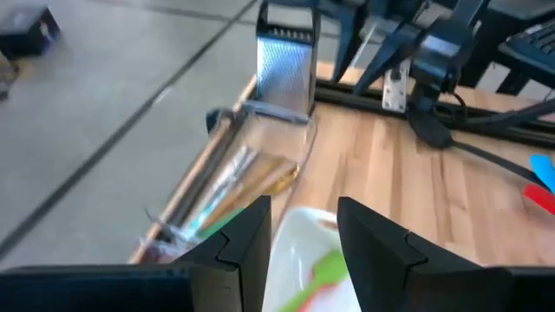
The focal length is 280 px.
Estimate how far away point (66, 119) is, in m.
1.884
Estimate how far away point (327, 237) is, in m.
0.401
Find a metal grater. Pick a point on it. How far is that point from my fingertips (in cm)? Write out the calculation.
Where the fingertips would meet: at (306, 207), depth ≈ 11.0 cm
Metal grater: at (286, 43), depth ≈ 49.5 cm
Ahead = object depth - fingertip depth = 49.5 - 11.0 = 38.5 cm
Right of the fingertips ≈ 0.2 cm
Down from the fingertips ≈ -22.2 cm
Total distance = √(ahead² + right² + down²) = √(38.5² + 0.2² + (-22.2)²) = 44.4 cm
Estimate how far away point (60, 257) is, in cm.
125.8
